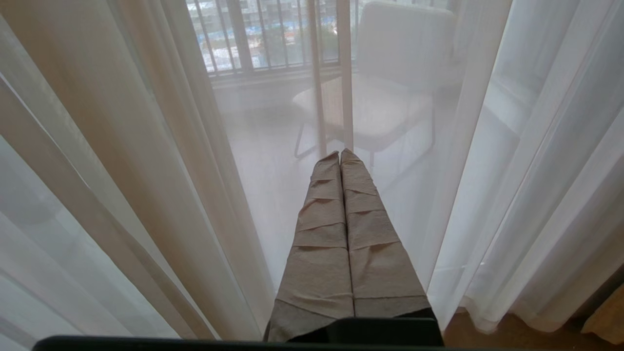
The surface at 498,258 appears at a camera distance of 95.1cm.
In this image, the depth of the surface at 493,335 is roughly 110.2cm.
The vector from the surface at 493,335 to the surface at 498,258 has a length of 35.5cm.
